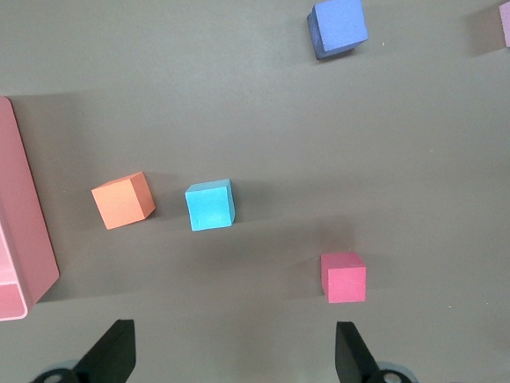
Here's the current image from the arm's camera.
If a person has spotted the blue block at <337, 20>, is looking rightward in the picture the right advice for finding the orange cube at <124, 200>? no
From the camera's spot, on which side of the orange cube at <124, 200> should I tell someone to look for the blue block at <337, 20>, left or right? right
